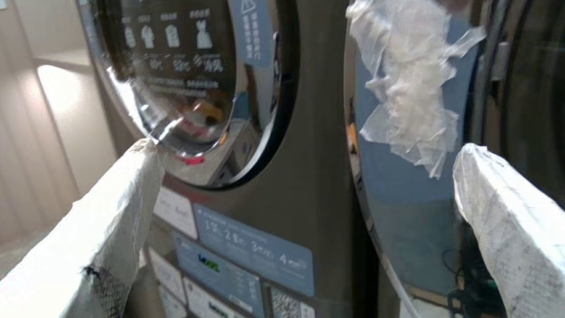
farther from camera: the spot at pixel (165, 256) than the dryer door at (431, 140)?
Yes.
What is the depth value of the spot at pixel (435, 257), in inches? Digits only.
16.7
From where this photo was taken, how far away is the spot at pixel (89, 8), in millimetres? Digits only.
784
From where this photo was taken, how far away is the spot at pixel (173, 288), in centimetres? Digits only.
101.6
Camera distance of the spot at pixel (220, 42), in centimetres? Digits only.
56.1
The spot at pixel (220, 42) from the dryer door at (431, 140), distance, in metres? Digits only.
0.323
